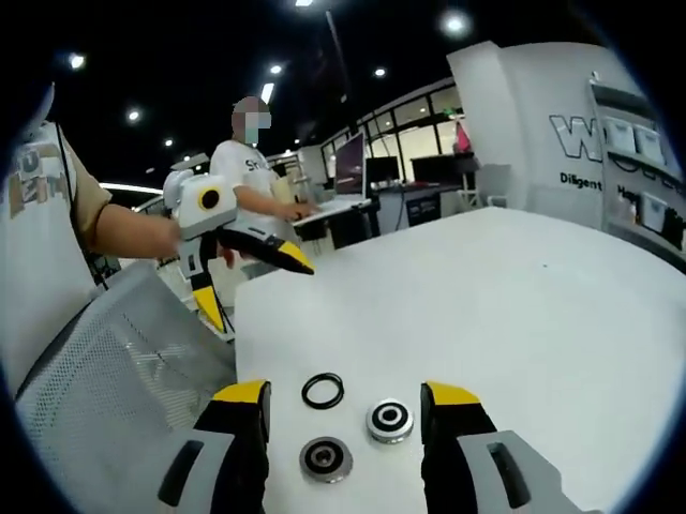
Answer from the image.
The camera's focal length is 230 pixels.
1. Along the optical axis, what's the offset from the darker wheel at <324, 457> to point <278, 214>? Measure in centimetres. Answer in JSON.
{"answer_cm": 54.9}
2. Camera distance of the silver wheel at <391, 421>? Measure in centimetres. Answer in JSON.
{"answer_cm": 15.7}
3. Checking: how far is point <388, 194> from my camera right now? Measure in centimetres. Answer in JSON.
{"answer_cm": 189.9}
4. If you measured from the camera, would point <498, 129> or point <358, 248> be closer? Answer in JSON.
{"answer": "point <358, 248>"}
5. how much behind point <535, 217> is point <420, 183>
Measure in centimetres. Answer in JSON.
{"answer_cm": 165.2}
6. Give me the direct distance from point <535, 217> to the silver wheel at <391, 421>. Measure in centimetres. Answer in JSON.
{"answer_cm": 90.4}
7. Looking at this photo, what's the depth of point <325, 183>? Measure in centimetres. Answer in JSON.
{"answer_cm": 469.1}
